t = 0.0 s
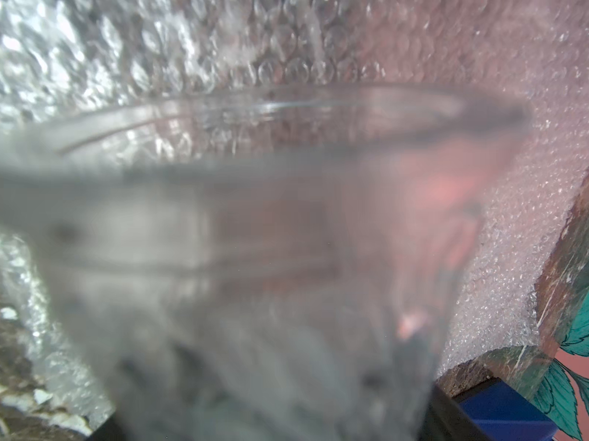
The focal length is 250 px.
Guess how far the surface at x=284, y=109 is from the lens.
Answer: Relative to the camera, the surface at x=284, y=109 sits at a depth of 10.0 centimetres.
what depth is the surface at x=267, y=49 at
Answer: Measured from the camera, the surface at x=267, y=49 is 9.2 centimetres away.
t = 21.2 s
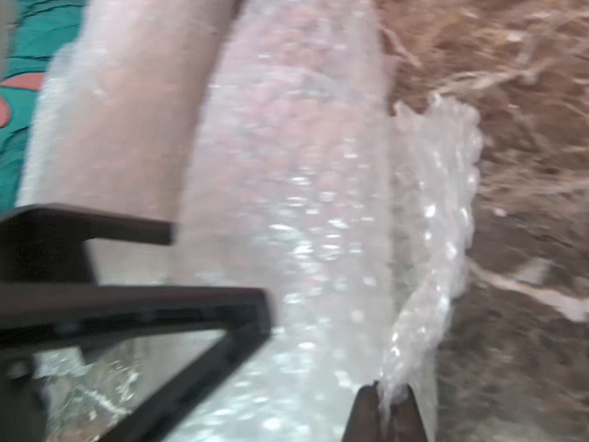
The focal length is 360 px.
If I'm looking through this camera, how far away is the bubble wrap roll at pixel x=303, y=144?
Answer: In this image, the depth of the bubble wrap roll at pixel x=303, y=144 is roughly 13.8 centimetres.
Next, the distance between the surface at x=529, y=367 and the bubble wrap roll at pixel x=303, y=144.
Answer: The surface at x=529, y=367 and the bubble wrap roll at pixel x=303, y=144 are 11.0 centimetres apart.
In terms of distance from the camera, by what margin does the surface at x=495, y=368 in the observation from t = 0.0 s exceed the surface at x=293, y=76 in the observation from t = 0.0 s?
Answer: The surface at x=495, y=368 in the observation from t = 0.0 s is farther from the camera than the surface at x=293, y=76 in the observation from t = 0.0 s by 25.4 centimetres.
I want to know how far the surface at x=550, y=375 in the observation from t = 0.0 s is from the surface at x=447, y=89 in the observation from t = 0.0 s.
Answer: As the crow flies, the surface at x=550, y=375 in the observation from t = 0.0 s to the surface at x=447, y=89 in the observation from t = 0.0 s is 63.5 centimetres.
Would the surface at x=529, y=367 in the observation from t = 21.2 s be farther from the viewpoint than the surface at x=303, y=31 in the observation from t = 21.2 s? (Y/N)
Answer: N
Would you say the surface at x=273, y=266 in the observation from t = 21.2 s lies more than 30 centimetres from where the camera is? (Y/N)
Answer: N
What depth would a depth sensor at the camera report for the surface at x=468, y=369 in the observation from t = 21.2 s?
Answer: The range from the camera to the surface at x=468, y=369 in the observation from t = 21.2 s is 13.1 centimetres.
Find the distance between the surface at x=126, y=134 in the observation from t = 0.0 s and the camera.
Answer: The camera sees the surface at x=126, y=134 in the observation from t = 0.0 s at a depth of 8.0 centimetres.
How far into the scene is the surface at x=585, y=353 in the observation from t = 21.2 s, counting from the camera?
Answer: The surface at x=585, y=353 in the observation from t = 21.2 s appears at a camera distance of 10.3 centimetres.
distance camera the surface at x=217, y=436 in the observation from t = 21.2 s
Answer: In camera coordinates, the surface at x=217, y=436 in the observation from t = 21.2 s has a depth of 11.9 centimetres.
